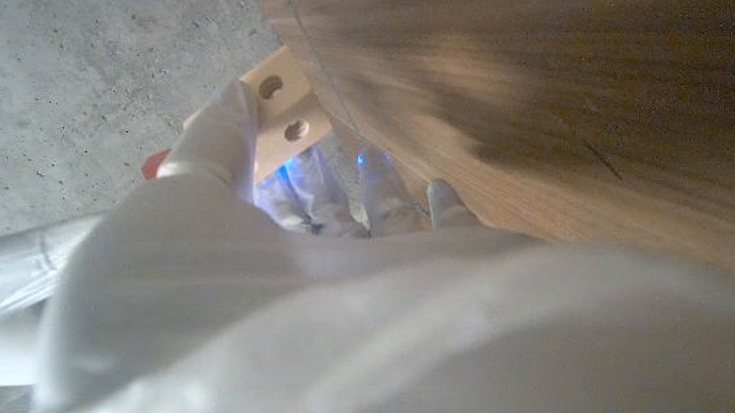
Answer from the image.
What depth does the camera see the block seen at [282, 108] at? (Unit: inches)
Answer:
5
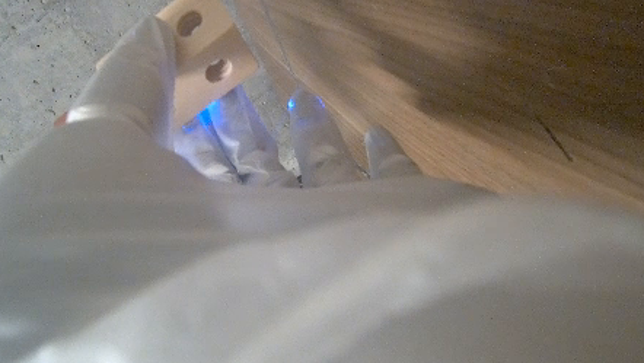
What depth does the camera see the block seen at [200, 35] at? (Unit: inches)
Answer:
5
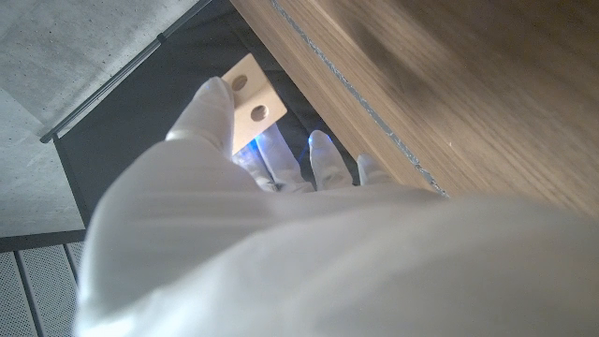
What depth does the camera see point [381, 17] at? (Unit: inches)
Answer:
6
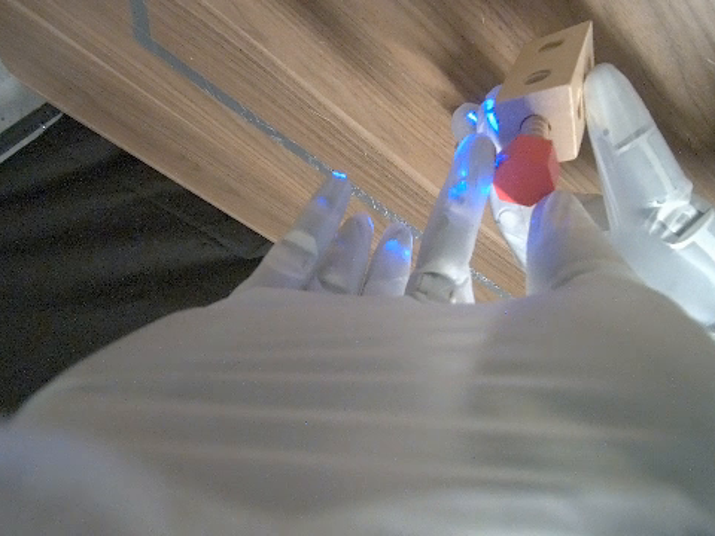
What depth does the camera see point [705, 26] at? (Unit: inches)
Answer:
7
